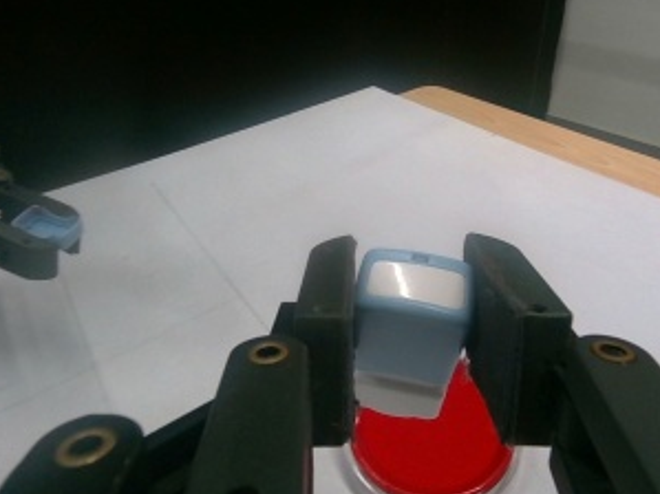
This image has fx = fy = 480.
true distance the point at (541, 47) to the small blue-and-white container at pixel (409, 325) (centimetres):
157
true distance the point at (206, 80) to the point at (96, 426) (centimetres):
70
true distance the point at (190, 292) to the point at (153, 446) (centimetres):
27
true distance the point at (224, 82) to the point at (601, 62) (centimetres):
132
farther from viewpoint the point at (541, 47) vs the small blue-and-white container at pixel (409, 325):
point at (541, 47)
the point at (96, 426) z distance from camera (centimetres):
6
